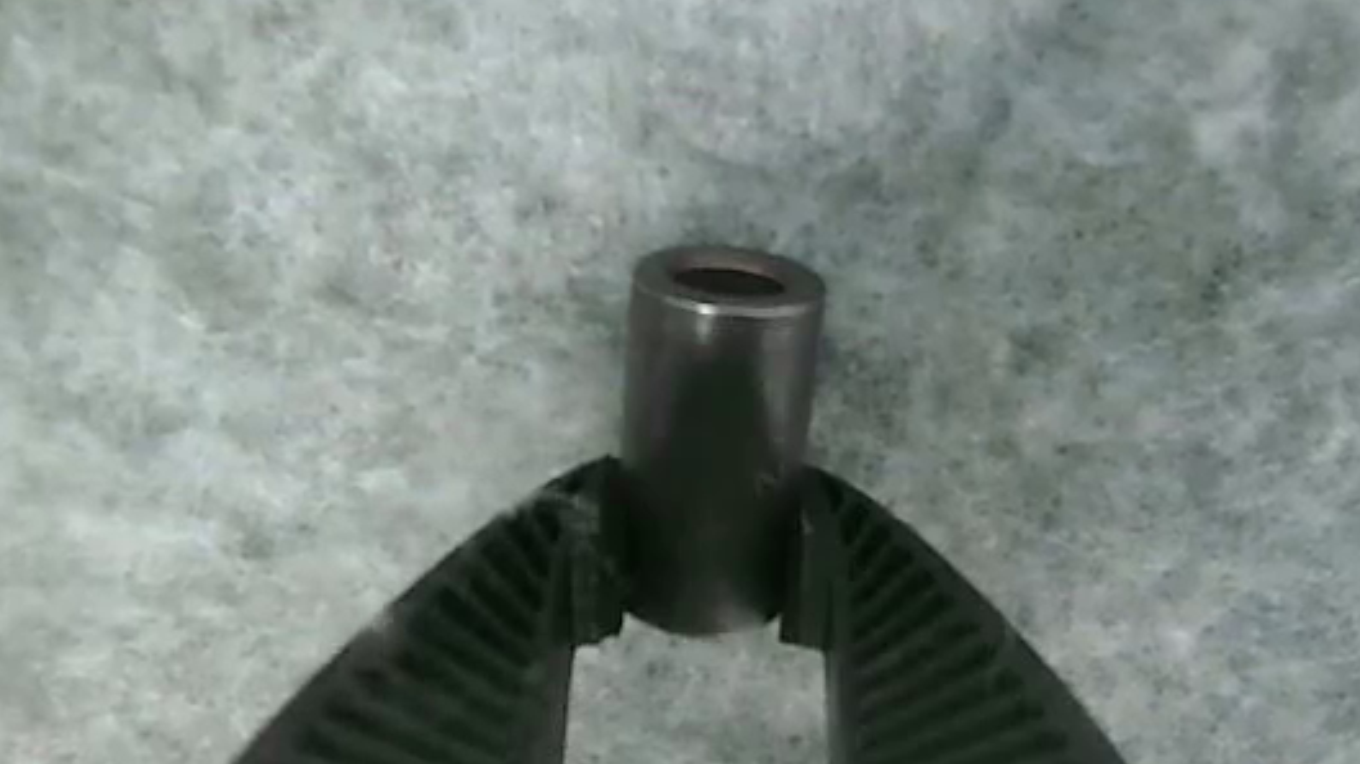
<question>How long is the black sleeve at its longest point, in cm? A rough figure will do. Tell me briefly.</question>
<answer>Around 4 cm, longest side.</answer>
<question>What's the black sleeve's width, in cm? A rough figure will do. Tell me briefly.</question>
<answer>About 2 cm, judging by the image.</answer>
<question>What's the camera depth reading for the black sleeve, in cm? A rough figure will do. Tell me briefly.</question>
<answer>It's about 11 cm away.</answer>
